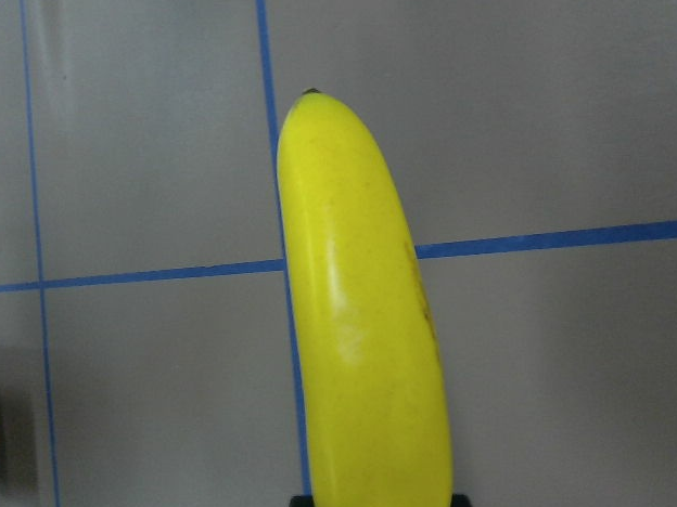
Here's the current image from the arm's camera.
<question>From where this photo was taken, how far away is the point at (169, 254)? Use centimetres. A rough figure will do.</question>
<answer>Approx. 51 centimetres.</answer>
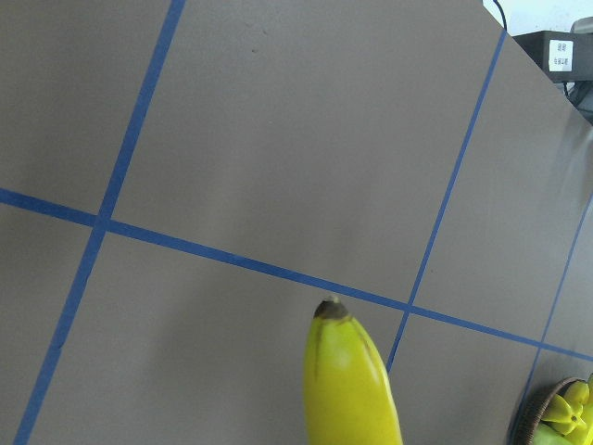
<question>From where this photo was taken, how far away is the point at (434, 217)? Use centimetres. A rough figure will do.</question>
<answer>Approx. 57 centimetres.</answer>
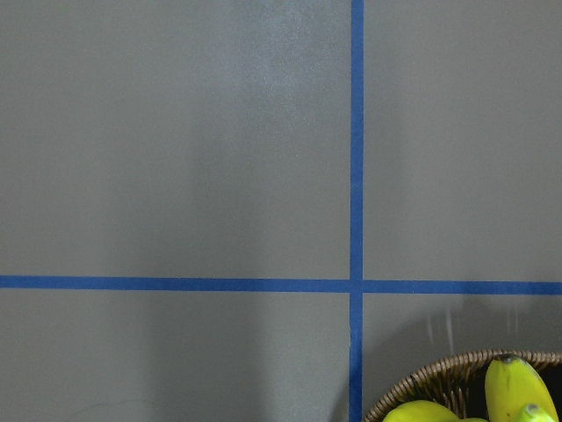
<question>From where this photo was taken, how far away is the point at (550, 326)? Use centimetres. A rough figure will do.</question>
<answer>Approx. 31 centimetres.</answer>
